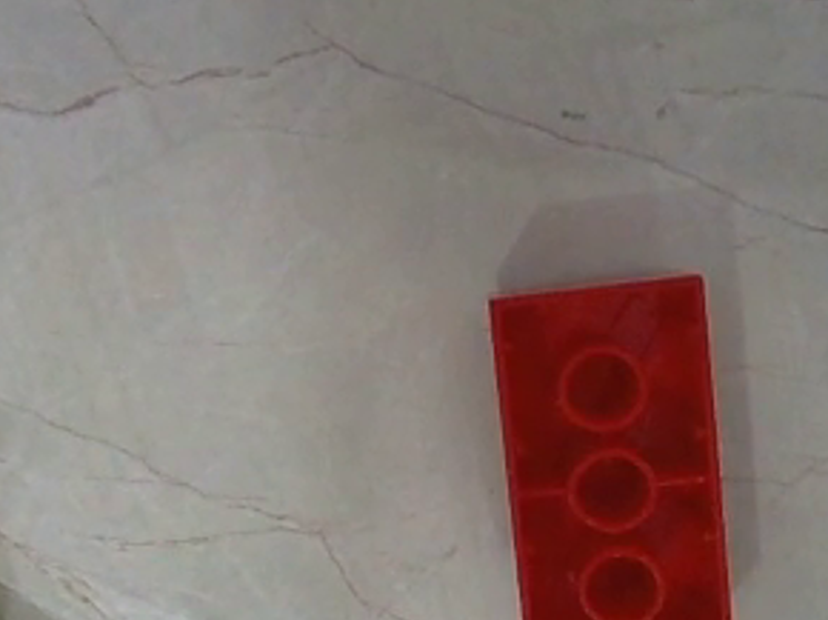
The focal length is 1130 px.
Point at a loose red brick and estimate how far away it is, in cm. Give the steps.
Pixel: (612, 481)
Opposite edges: (509, 496), (720, 478)
Apparent size = √((720 - 509)² + (496 - 478)²) = 212 px
Actual size ≈ 3.2 cm
Distance from the camera = focal length · actual size / apparent size = 1130 · 3.2 / 212 = 17.1 cm
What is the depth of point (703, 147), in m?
0.18
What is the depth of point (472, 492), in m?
0.20
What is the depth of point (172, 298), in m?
0.20
